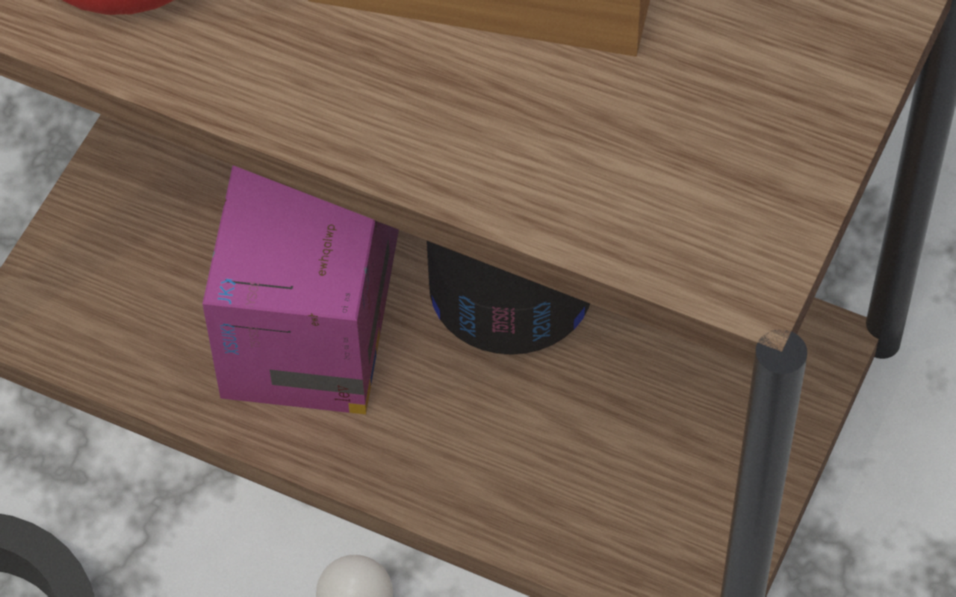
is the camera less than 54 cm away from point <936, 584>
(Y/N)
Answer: N.
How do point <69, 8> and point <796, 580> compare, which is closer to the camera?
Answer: Point <69, 8>.
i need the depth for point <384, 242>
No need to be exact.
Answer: 112 cm.
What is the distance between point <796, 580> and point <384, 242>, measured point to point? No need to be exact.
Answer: 22 cm.
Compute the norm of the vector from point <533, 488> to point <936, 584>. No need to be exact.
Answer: 17 cm.
